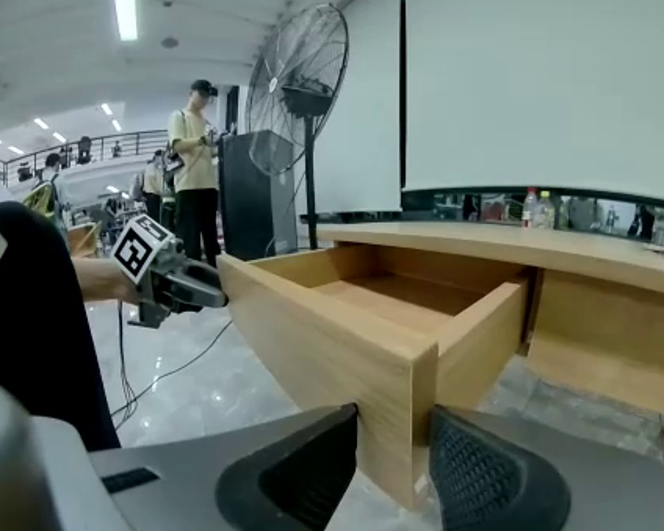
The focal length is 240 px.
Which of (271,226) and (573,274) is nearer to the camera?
(573,274)

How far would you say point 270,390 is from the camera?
65.8cm

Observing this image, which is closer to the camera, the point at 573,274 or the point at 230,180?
the point at 573,274

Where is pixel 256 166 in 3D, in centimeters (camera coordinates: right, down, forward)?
(-49.3, -62.0, 150.5)

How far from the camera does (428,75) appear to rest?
3.669 feet

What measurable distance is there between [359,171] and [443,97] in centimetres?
81.4

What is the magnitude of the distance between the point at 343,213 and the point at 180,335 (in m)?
1.520

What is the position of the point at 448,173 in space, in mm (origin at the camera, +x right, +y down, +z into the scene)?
(592, -511, 1129)

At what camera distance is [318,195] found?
7.656ft

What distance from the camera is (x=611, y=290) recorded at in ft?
0.333

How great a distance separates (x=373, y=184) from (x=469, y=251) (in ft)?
5.176

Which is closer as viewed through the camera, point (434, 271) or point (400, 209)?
point (434, 271)

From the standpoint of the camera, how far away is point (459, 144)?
104.4 cm

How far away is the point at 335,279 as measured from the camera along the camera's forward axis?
1.318 feet

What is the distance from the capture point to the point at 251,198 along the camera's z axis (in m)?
1.567

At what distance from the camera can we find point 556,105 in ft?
1.989

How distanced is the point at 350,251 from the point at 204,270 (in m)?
0.245

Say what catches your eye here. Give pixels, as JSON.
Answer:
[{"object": "people", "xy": [193, 130]}]
